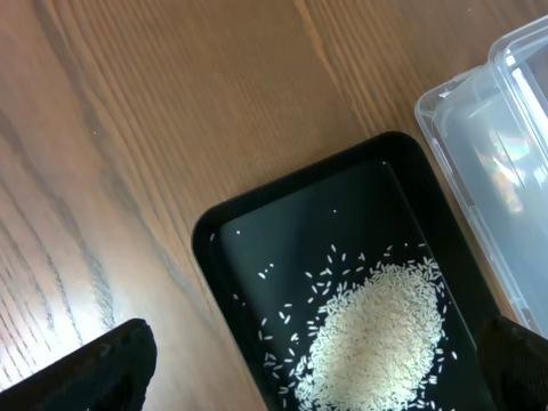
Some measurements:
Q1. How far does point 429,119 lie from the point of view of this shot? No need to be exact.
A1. Point 429,119 has a depth from the camera of 322 millimetres.

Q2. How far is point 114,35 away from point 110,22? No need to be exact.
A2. The 3D distance between point 114,35 and point 110,22 comes to 12 millimetres.

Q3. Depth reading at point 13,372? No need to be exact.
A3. Along the camera's viewing axis, point 13,372 is 259 millimetres out.

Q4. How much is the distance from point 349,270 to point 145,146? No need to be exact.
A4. The real-world distance between point 349,270 and point 145,146 is approximately 184 millimetres.

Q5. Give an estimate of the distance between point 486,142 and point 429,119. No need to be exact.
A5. Measured point to point, point 486,142 and point 429,119 are 60 millimetres apart.

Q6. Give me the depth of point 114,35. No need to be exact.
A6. The z-distance from the camera to point 114,35 is 299 millimetres.

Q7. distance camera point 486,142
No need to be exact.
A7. From the lens, point 486,142 is about 276 millimetres away.

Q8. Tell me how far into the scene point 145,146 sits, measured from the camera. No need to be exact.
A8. Point 145,146 has a depth from the camera of 290 millimetres.

